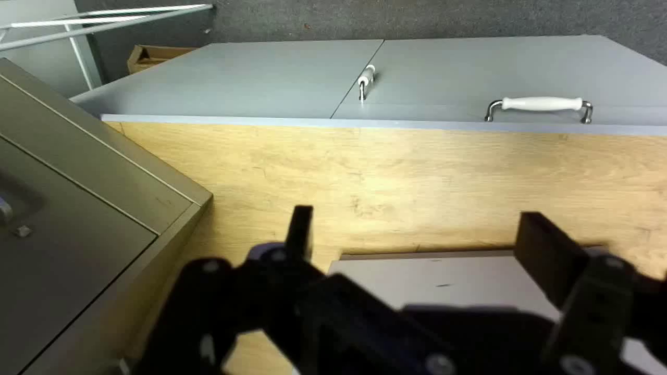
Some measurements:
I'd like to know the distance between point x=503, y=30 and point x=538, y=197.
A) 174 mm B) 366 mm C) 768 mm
C
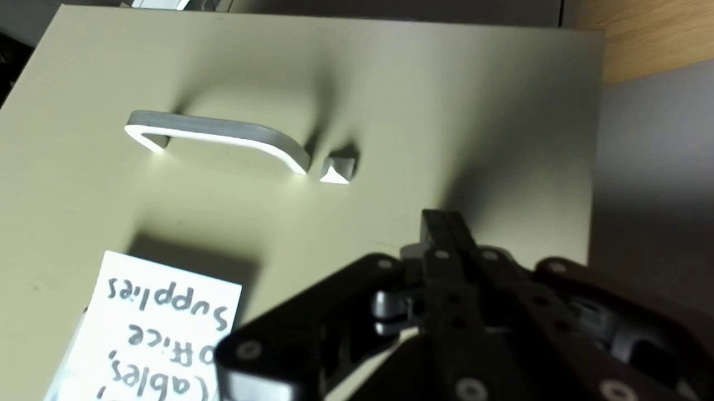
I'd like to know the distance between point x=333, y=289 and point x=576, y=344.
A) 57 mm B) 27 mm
A
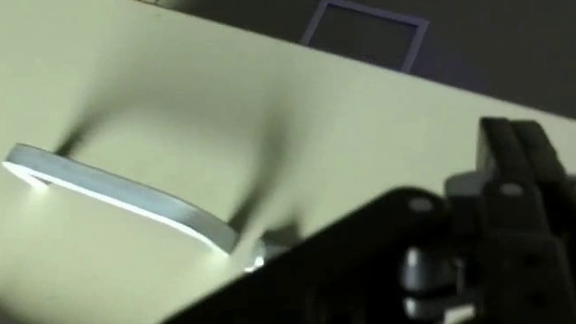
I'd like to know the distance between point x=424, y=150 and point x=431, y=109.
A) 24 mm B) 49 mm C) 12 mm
A
